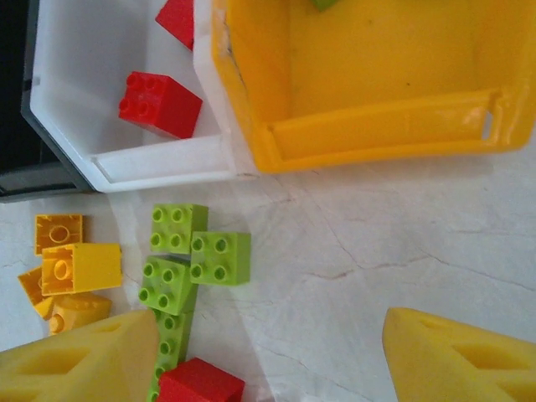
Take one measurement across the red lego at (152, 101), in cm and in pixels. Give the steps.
Real size: about 4.8 cm
Edge pixels: (125, 93), (198, 115)
Size in the image = sqrt((198 - 125)^2 + (115 - 93)^2) = 76 px
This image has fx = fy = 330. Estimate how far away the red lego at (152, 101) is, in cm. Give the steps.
Depth = focal length * real size / size in the image = 330 * 4.8 / 76 = 20.8 cm
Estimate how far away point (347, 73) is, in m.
0.193
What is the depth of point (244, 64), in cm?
14.3
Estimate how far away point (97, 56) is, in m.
0.218
